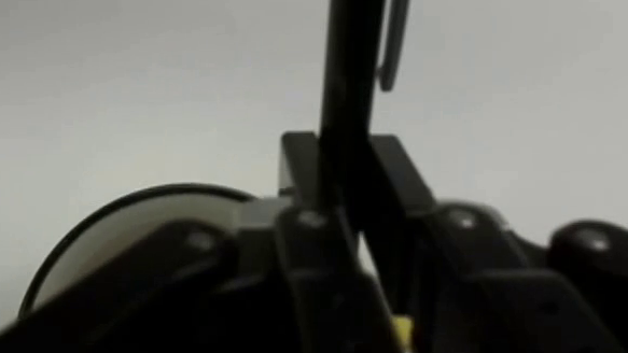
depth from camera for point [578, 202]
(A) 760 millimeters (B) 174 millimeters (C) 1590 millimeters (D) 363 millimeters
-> D
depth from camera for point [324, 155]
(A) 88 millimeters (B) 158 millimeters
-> B
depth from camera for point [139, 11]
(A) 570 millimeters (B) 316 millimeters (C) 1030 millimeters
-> B
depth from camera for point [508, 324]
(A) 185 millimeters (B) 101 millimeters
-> B
